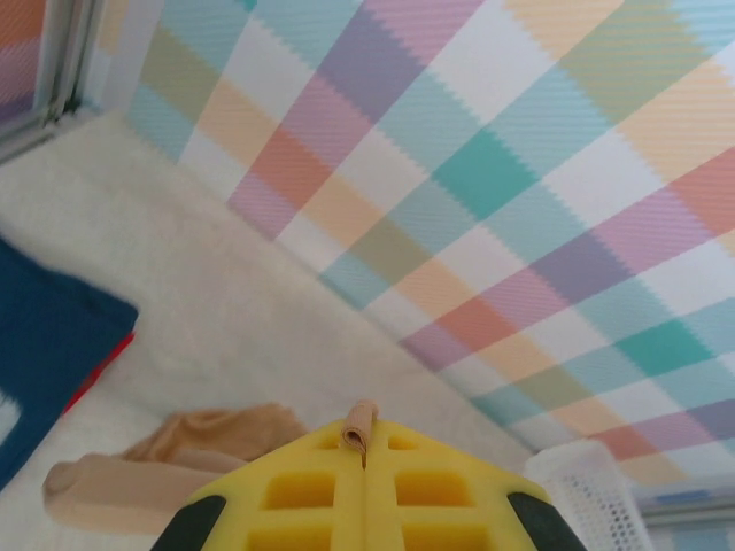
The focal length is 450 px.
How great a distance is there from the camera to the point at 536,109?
453 mm

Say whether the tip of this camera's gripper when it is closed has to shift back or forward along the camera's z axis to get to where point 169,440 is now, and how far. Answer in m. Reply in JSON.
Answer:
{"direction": "forward", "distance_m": 0.365}

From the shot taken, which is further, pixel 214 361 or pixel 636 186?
pixel 214 361

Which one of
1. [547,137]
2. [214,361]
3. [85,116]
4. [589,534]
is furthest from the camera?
[589,534]

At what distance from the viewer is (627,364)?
0.637 meters

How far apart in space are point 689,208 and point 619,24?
20.8cm

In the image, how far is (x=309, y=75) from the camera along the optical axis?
0.501 meters

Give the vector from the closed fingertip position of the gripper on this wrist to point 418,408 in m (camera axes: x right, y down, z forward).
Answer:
(0.088, 0.168, 0.604)

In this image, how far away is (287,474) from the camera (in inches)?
2.77

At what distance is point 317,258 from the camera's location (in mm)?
683

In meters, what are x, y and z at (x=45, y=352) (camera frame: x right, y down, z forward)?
(-0.271, 0.065, 0.383)

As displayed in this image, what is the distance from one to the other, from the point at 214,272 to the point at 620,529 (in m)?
0.775

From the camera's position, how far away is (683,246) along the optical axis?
0.499m

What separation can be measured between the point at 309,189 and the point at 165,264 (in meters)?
0.206

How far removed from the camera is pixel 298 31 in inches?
18.62

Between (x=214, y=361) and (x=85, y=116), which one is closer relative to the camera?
(x=214, y=361)

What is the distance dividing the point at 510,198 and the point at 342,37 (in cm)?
25.6

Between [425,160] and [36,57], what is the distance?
47.9 centimetres

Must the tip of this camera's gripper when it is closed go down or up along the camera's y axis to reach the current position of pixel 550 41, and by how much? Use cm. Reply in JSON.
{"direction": "up", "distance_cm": 25.1}

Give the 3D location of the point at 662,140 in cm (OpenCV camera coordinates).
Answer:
(29.4, -13.3, 43.6)

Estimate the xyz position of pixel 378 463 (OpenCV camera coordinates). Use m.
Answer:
(0.003, 0.030, 0.072)

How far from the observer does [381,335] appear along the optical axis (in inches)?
28.51

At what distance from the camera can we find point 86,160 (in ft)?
1.841

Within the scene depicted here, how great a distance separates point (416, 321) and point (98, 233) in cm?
45.3

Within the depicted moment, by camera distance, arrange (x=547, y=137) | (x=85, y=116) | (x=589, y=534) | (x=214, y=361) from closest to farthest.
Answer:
(x=547, y=137) → (x=214, y=361) → (x=85, y=116) → (x=589, y=534)

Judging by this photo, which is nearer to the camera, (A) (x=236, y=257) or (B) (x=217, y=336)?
(B) (x=217, y=336)

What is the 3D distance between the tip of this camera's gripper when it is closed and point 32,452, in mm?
402
